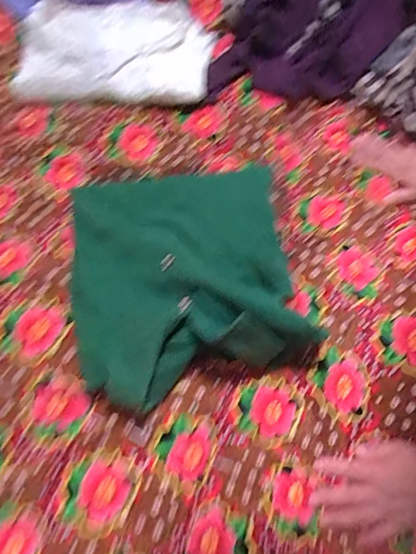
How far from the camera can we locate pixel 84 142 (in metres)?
0.572

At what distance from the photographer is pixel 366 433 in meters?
0.484

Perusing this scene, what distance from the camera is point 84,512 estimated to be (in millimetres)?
430

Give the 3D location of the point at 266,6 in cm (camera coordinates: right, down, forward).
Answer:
(8.6, -39.9, 59.1)

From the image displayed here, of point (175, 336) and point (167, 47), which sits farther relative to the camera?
point (167, 47)

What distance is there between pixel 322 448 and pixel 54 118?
0.579 metres

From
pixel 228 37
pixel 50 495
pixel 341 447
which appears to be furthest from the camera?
pixel 228 37

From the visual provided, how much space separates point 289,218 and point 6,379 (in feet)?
1.374

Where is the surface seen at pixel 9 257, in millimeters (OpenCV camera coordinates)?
(-260, -25, 525)

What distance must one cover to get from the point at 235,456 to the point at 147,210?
32.3cm

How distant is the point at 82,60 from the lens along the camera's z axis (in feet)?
1.826

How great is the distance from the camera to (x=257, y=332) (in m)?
0.487

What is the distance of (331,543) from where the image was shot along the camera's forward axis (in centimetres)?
44.6

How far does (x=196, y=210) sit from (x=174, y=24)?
0.310 meters

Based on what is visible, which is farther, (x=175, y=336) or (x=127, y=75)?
(x=127, y=75)

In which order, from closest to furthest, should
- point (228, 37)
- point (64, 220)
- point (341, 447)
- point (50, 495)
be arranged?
point (50, 495)
point (341, 447)
point (64, 220)
point (228, 37)

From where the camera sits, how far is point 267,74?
0.601 metres

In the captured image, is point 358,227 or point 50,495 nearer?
point 50,495

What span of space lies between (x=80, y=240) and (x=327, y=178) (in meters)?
0.365

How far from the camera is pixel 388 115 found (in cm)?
62.1

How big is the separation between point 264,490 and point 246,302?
219 millimetres

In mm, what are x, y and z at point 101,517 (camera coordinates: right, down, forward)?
(-114, 259, 430)

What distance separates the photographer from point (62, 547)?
416mm
